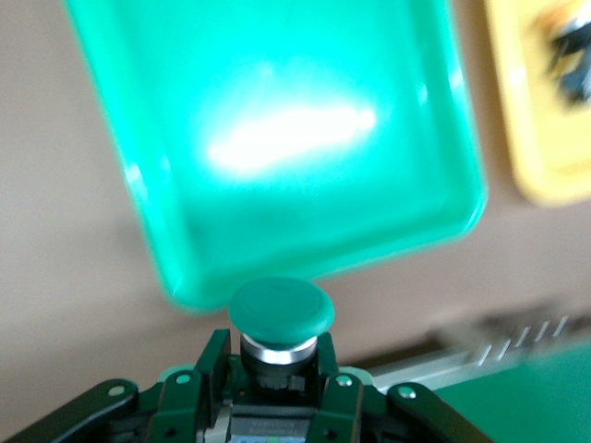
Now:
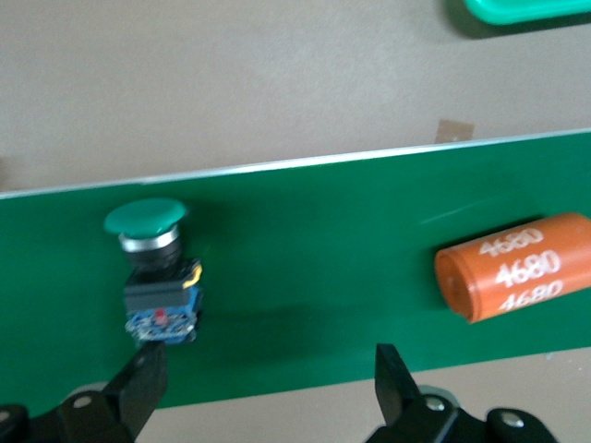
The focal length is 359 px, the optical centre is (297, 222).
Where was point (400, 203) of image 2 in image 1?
out of view
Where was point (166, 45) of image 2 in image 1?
out of view
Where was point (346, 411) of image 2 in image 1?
out of view
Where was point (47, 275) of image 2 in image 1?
out of view
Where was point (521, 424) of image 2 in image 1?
on the gripper
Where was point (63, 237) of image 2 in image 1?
out of view
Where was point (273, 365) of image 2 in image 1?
out of view
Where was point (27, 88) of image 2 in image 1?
out of view
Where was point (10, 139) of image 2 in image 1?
out of view
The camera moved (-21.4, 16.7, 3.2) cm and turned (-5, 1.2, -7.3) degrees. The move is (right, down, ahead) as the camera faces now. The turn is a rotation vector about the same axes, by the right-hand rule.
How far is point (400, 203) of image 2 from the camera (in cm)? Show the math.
Match in image 1: out of view, so can't triangulate
Estimated depth ≈ 21.4 cm
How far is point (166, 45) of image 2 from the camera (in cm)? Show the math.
Match in image 1: out of view, so can't triangulate
Estimated depth ≈ 24.8 cm
